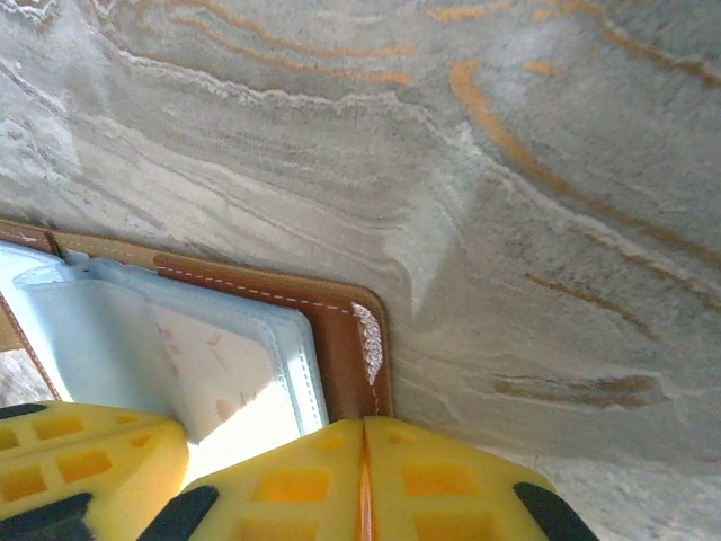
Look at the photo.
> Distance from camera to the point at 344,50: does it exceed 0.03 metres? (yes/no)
yes
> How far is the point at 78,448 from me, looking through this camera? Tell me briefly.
The depth is 0.108 metres.
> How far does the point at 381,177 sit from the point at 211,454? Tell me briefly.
Just about 0.103 metres.
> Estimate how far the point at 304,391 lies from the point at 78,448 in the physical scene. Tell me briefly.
Looks like 0.063 metres.
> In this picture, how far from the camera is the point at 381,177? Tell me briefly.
The camera is 0.066 metres from the point at 381,177.
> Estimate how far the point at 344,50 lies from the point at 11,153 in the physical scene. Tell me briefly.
It's about 0.111 metres.
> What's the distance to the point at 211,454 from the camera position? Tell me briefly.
About 0.128 metres from the camera.
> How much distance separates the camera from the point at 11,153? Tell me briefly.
I'd estimate 0.120 metres.
